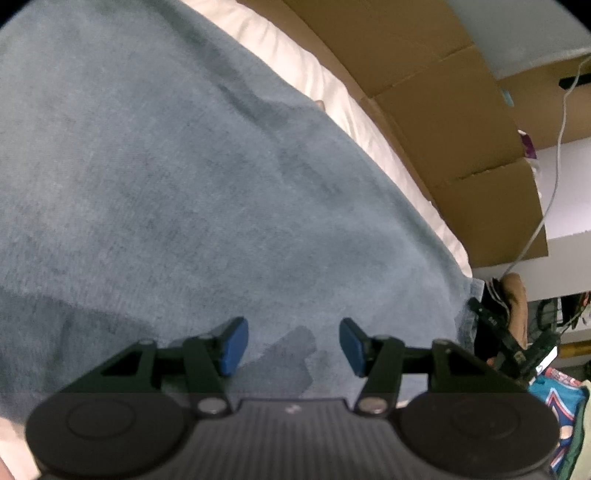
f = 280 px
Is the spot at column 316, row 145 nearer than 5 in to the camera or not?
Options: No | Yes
No
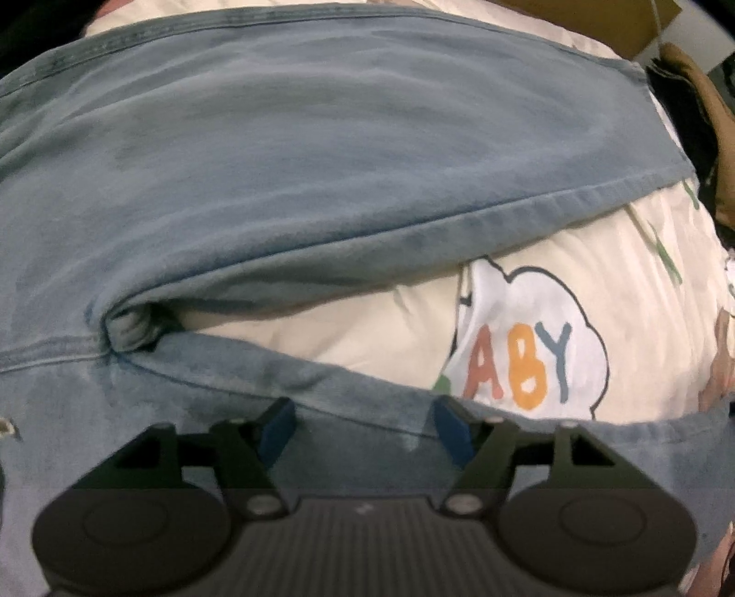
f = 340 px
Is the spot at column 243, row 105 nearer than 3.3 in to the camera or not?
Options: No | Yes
No
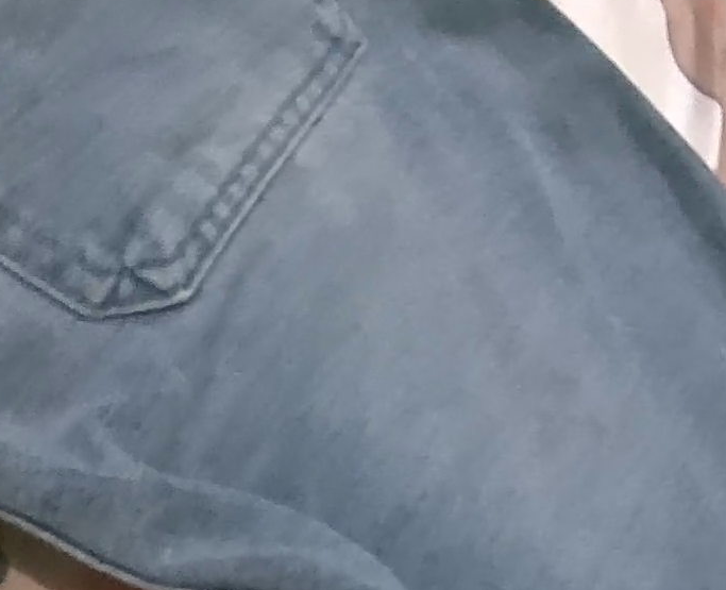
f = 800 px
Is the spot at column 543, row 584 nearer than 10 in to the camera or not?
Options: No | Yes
Yes
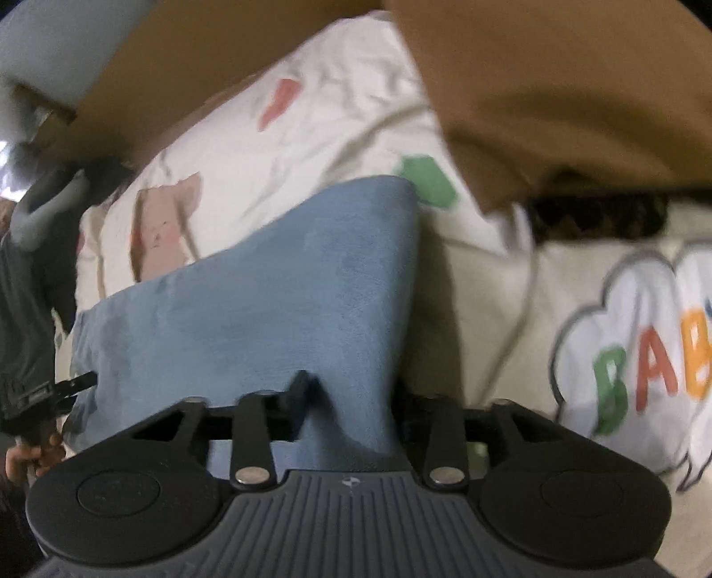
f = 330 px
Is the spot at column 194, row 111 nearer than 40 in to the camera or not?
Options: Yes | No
Yes
